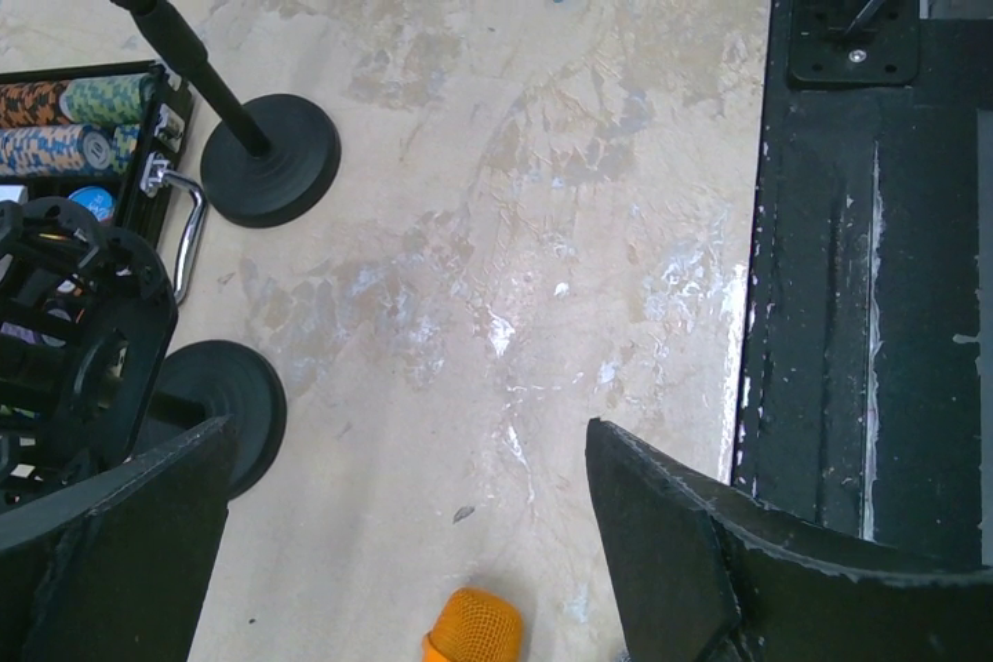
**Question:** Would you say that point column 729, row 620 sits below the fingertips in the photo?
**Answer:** yes

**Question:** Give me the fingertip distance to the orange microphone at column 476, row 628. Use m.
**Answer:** approx. 0.183 m

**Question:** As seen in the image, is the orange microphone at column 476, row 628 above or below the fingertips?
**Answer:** below

